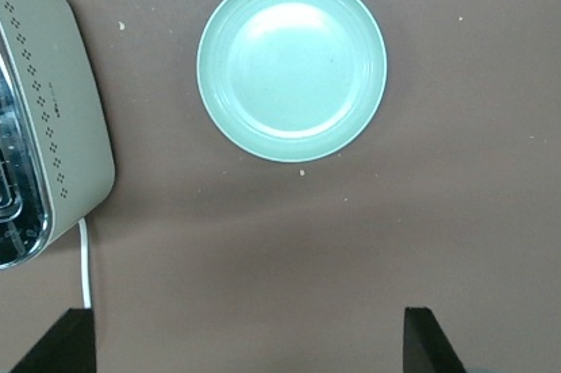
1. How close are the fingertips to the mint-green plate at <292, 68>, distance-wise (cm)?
42
